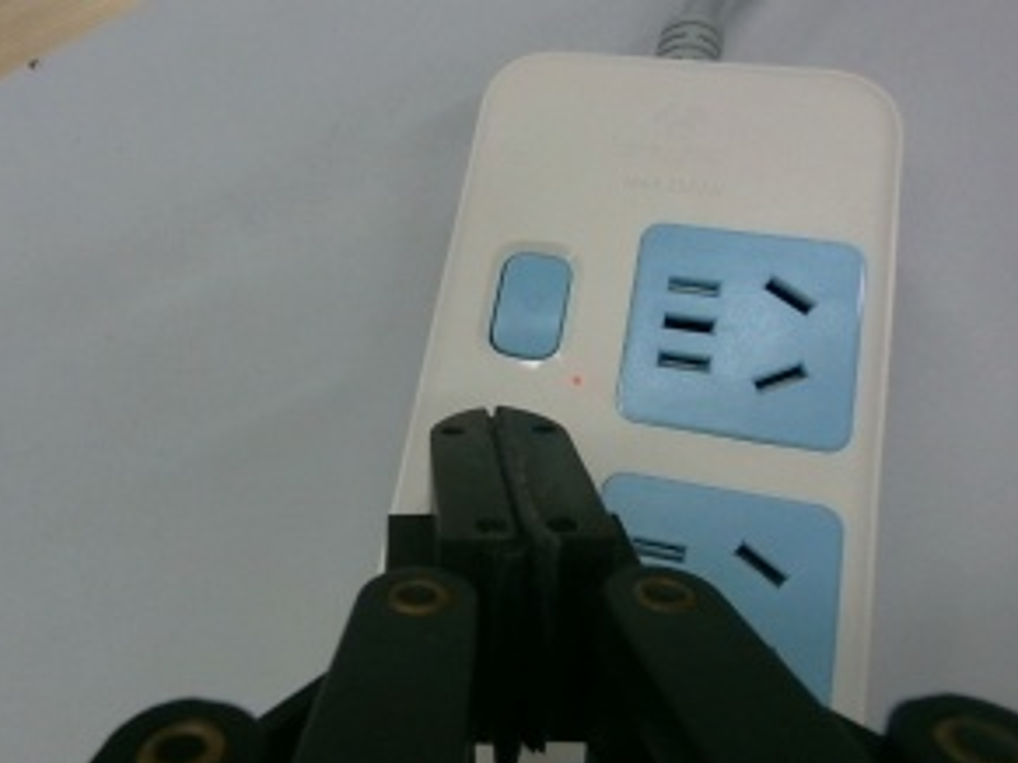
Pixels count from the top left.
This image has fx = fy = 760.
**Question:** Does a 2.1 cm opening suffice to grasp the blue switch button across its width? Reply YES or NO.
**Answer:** YES

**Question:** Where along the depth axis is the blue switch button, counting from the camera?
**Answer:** roughly 13 cm

